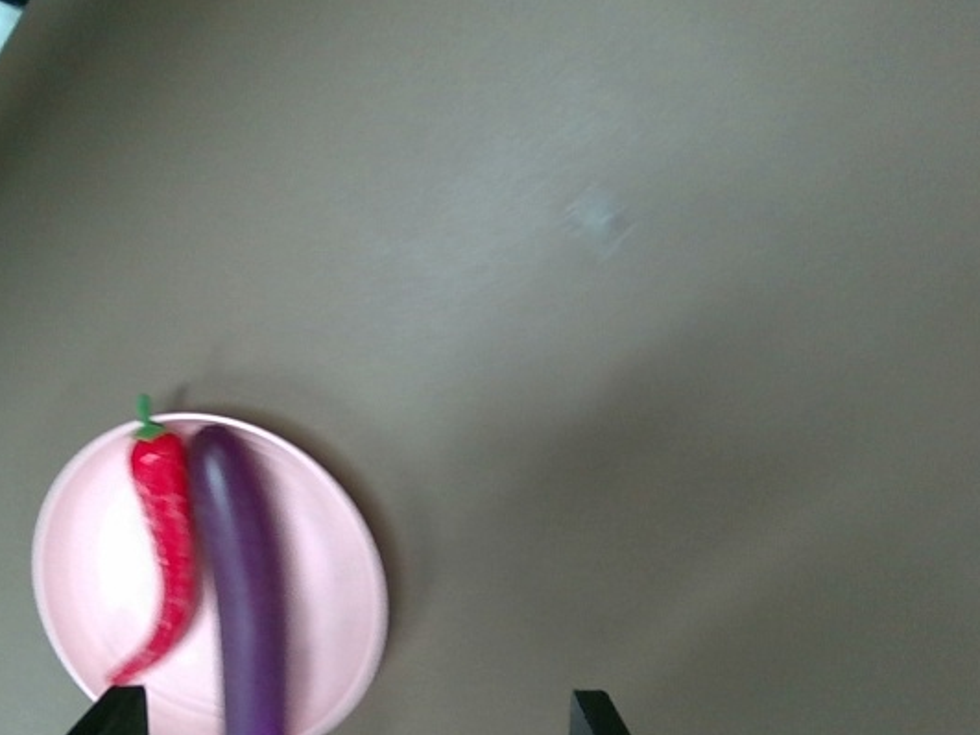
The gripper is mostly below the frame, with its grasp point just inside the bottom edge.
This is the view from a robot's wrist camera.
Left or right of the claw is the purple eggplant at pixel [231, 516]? That's left.
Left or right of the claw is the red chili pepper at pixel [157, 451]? That's left.
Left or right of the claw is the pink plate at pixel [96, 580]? That's left.
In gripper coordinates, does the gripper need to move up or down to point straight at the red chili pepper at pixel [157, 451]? Go up.
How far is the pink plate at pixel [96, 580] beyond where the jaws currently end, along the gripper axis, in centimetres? Roughly 24.3 centimetres.
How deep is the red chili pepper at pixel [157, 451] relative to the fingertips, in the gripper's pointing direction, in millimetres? The red chili pepper at pixel [157, 451]: 196 millimetres.
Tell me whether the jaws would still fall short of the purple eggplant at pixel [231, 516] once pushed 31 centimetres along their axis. no
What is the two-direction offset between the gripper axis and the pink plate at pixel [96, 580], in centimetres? It's 16.9 centimetres left and 4.4 centimetres down.
